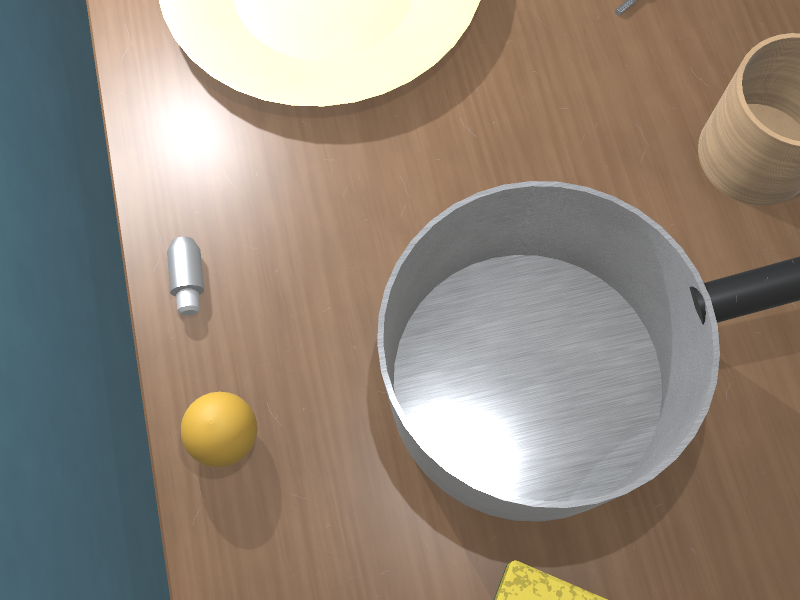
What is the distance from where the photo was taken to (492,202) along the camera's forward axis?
0.486 meters

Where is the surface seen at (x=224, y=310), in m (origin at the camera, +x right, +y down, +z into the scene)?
(-0.109, 0.007, 0.559)

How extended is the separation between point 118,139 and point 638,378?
368 millimetres

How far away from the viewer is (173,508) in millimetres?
520

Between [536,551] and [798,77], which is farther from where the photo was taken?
[798,77]

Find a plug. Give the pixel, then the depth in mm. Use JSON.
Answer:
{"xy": [185, 274], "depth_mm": 546}

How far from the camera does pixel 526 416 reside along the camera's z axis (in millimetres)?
529

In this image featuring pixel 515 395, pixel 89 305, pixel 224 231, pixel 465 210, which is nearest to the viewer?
pixel 465 210

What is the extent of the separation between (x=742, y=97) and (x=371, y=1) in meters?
0.260

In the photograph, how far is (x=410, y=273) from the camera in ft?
1.611

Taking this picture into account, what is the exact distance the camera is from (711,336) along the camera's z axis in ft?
1.474

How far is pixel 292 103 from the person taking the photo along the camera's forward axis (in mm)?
578

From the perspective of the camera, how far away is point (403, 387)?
0.536 meters

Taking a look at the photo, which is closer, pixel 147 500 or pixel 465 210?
pixel 465 210

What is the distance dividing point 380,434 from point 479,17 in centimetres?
29.8

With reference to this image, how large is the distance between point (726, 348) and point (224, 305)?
307 millimetres

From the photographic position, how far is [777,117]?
590mm

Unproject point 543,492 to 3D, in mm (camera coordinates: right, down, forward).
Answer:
(82, 110, 514)
